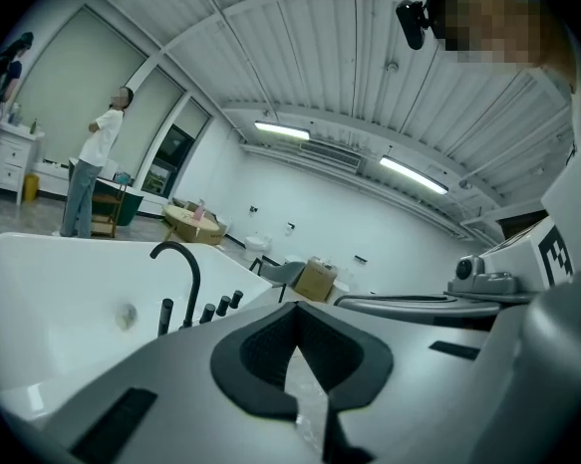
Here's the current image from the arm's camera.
- Find the spout. Give the pixel, then the depth in centimeters.
- (196, 276), 41cm
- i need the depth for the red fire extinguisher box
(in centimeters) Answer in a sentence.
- I can't tell, because I don't see any red fire extinguisher box.
